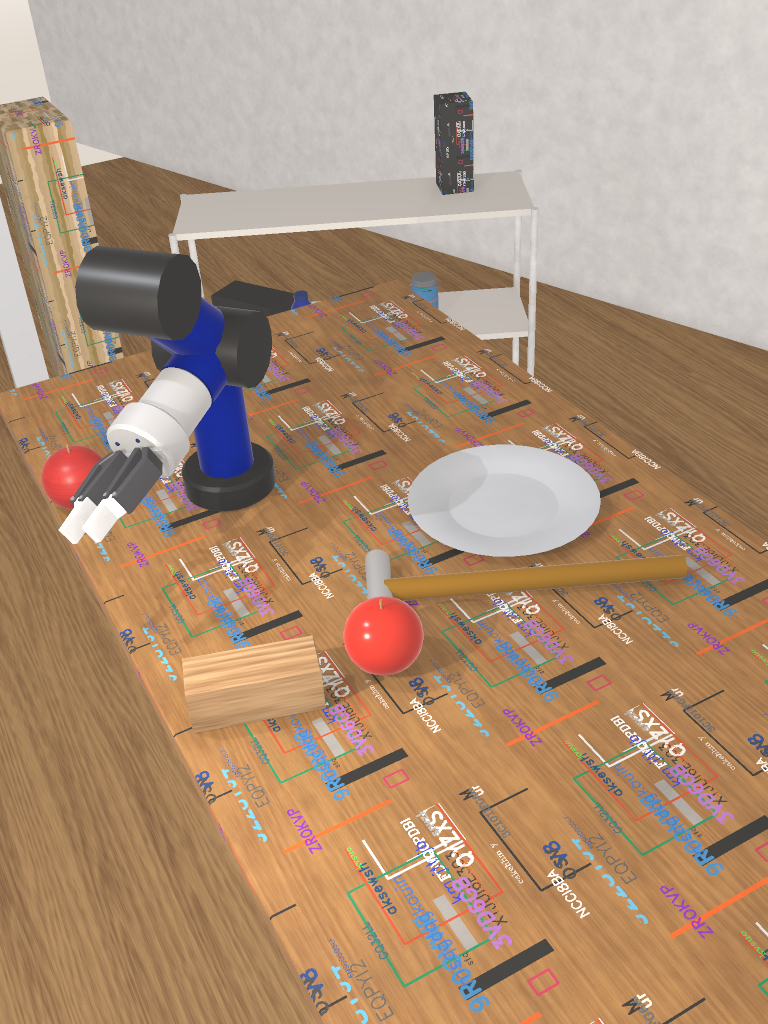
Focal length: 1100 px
Along the optical axis, what's the offset from point [245, 658] to the plate at [504, 500]?

0.9 feet

Along the optical axis, what's the offset from the hammer at [517, 577] to point [33, 625]?

4.7 feet

Along the optical axis, what's the offset from point [227, 712] to point [168, 885]?

3.2 feet

Along the optical axis, what's the offset from the block at [253, 684] to point [233, 310]?

0.6 feet

So how far away from us is point [557, 461] in this picture?

4.4 feet

From this vantage point, how far off is point [463, 498]?

4.3 feet

Can you estimate how far point [227, 712] is from point [233, 310]?

1.5 feet

